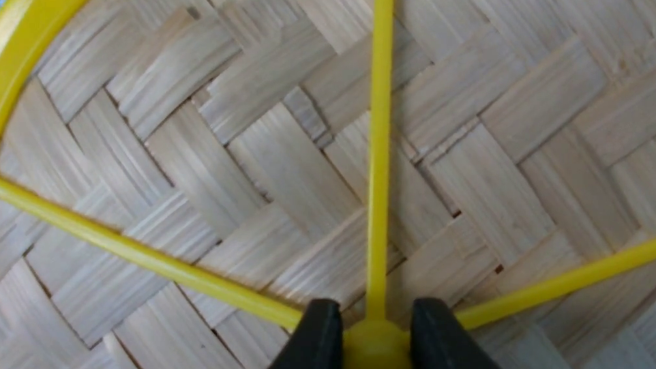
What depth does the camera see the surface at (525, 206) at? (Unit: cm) About 12.4 cm.
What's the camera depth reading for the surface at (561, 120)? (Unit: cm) About 12.7 cm.
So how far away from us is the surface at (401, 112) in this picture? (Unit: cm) About 13.0 cm.
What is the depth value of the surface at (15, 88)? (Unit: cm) About 13.8 cm.
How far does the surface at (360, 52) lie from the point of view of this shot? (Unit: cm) About 13.1 cm.
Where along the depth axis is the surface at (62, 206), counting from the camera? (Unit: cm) About 13.9 cm.
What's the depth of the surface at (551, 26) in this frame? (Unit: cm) About 12.6 cm.
